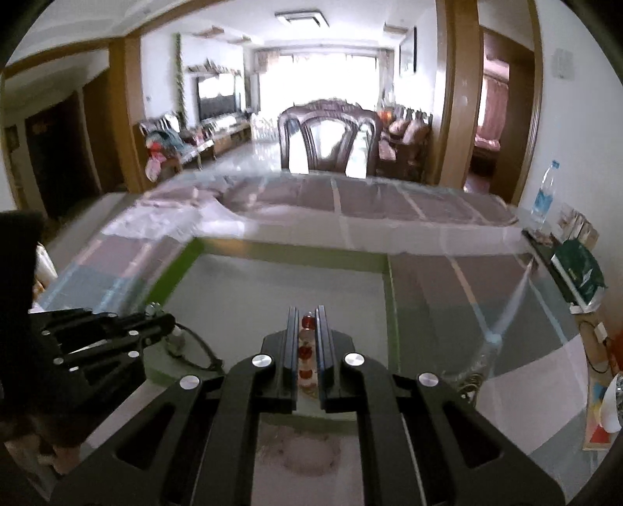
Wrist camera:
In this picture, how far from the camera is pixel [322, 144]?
~37.3 inches
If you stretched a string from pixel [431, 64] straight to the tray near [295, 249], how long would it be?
~120.0 inches
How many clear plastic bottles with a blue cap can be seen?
One
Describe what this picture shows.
A black gripper reaches over a table covered with a checked cloth, where a shallow green-edged tray sits, with a living room in the background.
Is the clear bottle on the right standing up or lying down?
Standing upright
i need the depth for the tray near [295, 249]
~12.2 inches
